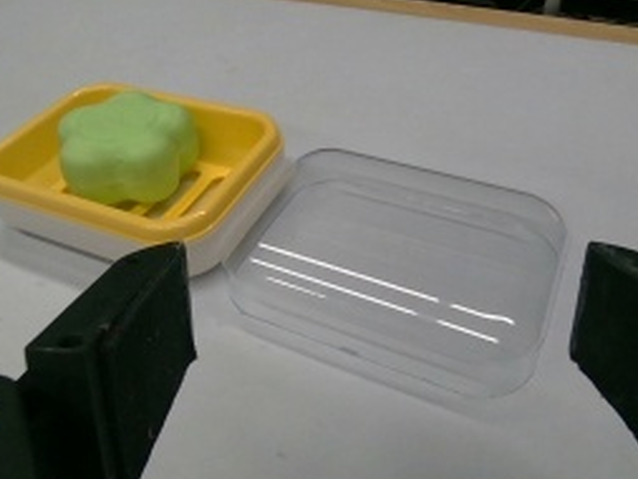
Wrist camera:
distance from camera to the lid near <392, 263>? (Unit: meters)
Answer:
Around 0.243 m
How wide should I open the fingers to get around the green flower-shaped soap bar? (Unit: meters)
Answer:
Around 0.060 m
